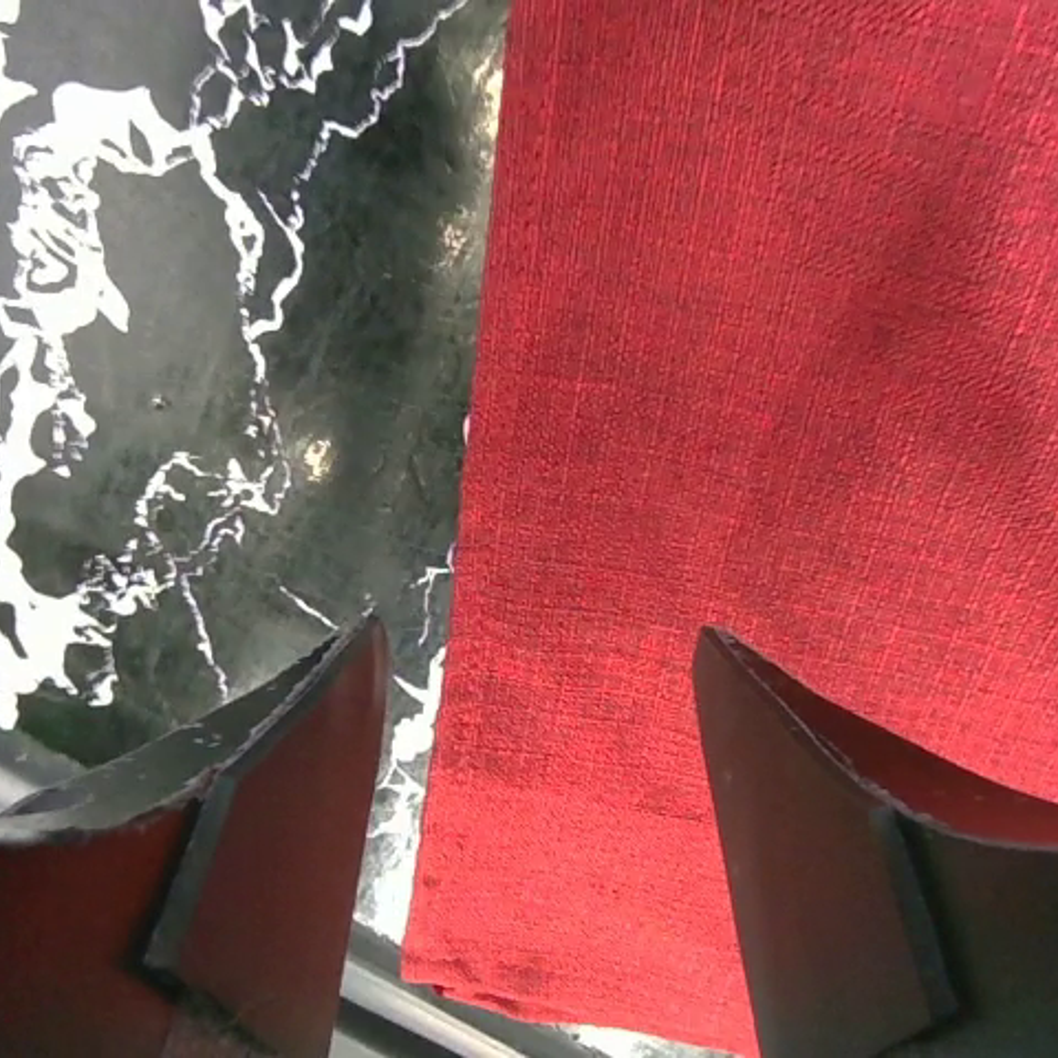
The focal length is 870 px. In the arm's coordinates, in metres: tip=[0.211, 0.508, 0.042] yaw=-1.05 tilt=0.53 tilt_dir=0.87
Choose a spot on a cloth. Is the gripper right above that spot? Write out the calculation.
Cloth: at (858, 364)
Going straight down, the gripper lands at: (556, 594)
Gap right in the image ≈ 0.051 m
Gap up in the image ≈ 0.047 m
Image right, in the arm's axes = (cos(yaw), sin(yaw)) = (cos(-1.05), sin(-1.05)) = (0.498, -0.867)
Image up, in the arm's axes = (-sin(yaw), cos(yaw)) = (0.867, 0.498)
Move = gap right * image right + gap up * image up = 0.051 * (0.498, -0.867) + 0.047 * (0.867, 0.498) = (0.066, -0.021) m
Goal = tip + move = (0.211, 0.508) + (0.066, -0.021) = (0.277, 0.487) m
Length of the move = sqrt(0.066^2 + (-0.021)^2) = 0.069 m
Lined up (within 0.02 m)? 0.069 >= 0.02, so no
